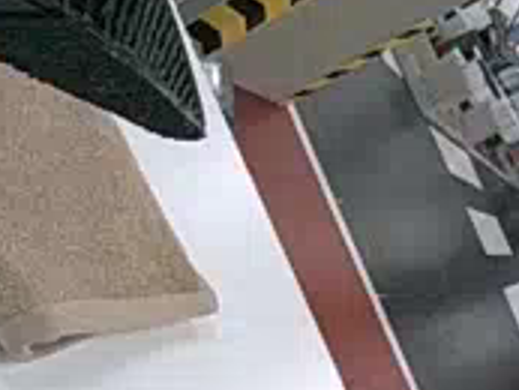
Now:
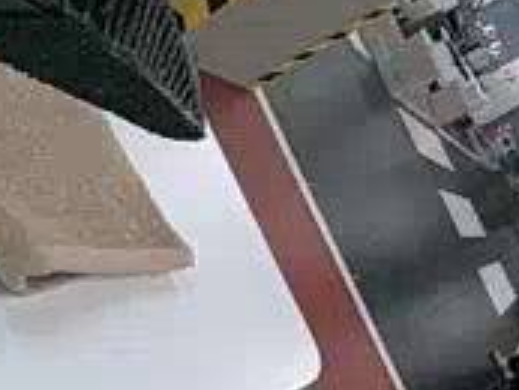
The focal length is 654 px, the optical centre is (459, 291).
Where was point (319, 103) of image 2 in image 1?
[353, 120]
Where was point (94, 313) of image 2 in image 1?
[106, 371]
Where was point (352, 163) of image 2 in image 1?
[381, 180]
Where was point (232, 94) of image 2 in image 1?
[264, 109]
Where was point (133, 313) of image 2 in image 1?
[149, 368]
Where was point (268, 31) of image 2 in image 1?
[303, 49]
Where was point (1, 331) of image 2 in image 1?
out of view
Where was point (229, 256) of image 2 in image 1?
[256, 297]
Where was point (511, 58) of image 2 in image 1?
out of view
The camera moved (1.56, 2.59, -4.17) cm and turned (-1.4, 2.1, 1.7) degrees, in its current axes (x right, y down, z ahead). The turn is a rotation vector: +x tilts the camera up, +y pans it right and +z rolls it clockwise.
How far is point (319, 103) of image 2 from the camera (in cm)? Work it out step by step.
Match in image 1: (353, 120)
Lens distortion: small
Corrected for the turn = (353, 120) rotated by (1.4, -2.1, -1.7) degrees = (322, 105)
Parallax in x = 322 − 319 = 3 px, too small to triangulate
Depth ≈ 417.6 cm
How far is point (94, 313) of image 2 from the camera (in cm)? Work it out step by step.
Match in image 1: (106, 371)
Lens distortion: small
Corrected for the turn = (106, 371) rotated by (1.4, -2.1, -1.7) degrees = (78, 367)
Parallax in y = 367 − 313 = 54 px
Pixels from centre = 367 − 291 = 76 px
Depth = (focal length × move down − pixels from centre × move ahead) ÷ parallax = (654 × 2.59 − 76 × (-4.17)) ÷ 54 = (1693.86 − (-316.92)) ÷ 54 = 2010.78 ÷ 54 = 37.2 cm
